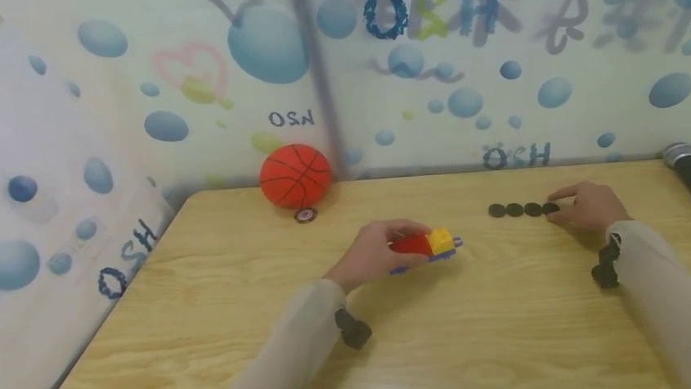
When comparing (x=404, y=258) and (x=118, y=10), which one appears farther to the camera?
(x=118, y=10)

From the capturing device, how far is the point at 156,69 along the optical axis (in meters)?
0.634

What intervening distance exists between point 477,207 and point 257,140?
1.361 ft

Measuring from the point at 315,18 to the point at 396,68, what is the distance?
155 mm

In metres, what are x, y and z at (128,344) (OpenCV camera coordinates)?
(-0.273, 0.209, 0.568)

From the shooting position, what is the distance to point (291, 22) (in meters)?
0.541

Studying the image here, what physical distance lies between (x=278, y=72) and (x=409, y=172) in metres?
0.312

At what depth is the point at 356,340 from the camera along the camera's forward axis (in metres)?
0.485

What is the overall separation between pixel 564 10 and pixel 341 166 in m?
0.463

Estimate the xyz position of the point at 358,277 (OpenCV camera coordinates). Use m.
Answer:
(0.016, 0.107, 0.474)

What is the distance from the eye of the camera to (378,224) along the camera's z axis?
0.516m

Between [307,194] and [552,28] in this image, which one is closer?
[552,28]

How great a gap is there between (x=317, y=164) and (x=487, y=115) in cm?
30.5

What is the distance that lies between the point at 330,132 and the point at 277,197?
0.504 ft

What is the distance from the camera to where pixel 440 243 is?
1.695 feet

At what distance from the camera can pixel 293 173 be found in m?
0.643

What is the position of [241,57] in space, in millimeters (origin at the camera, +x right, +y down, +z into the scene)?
(-159, -233, 601)

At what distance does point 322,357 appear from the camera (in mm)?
444

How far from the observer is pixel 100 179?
1.986 ft

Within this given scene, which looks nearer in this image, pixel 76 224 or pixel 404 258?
pixel 404 258

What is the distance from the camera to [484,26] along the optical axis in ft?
1.729
